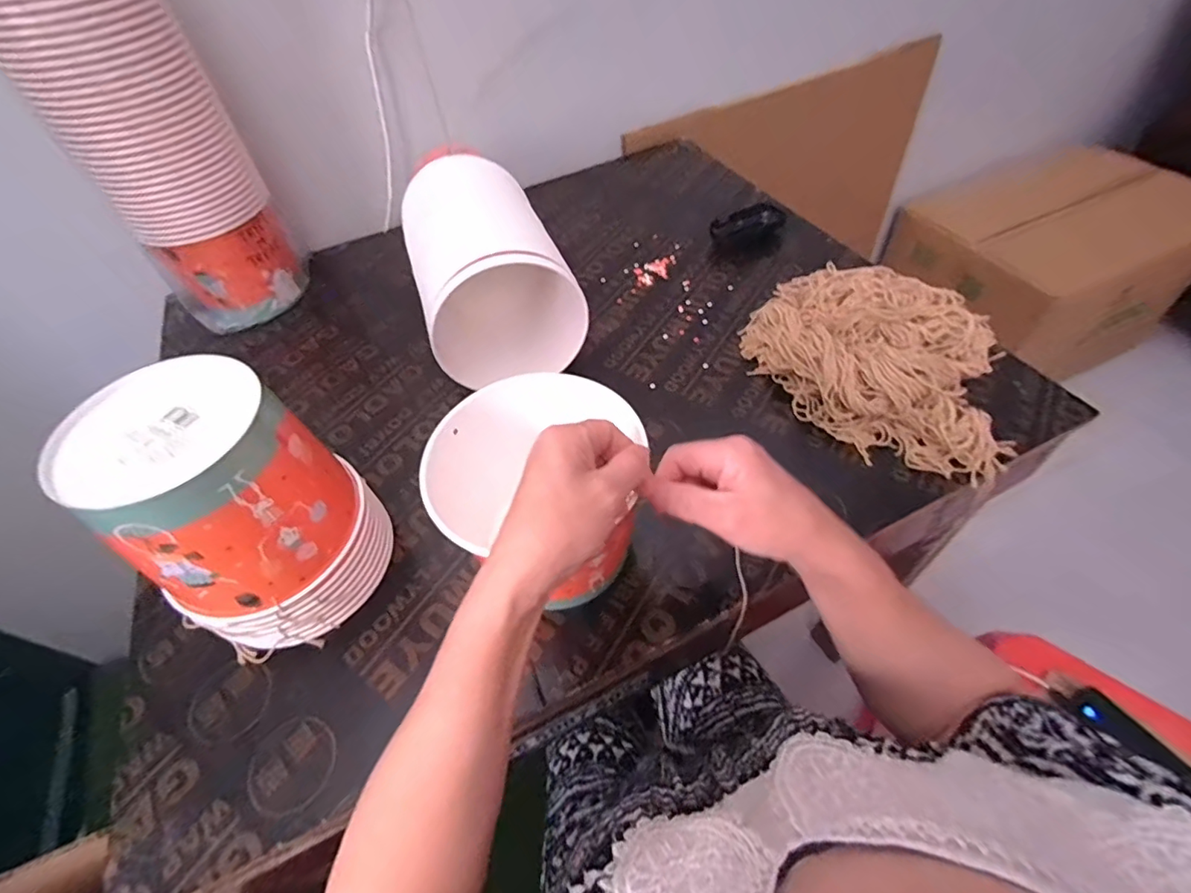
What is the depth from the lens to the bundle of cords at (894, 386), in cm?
53.9
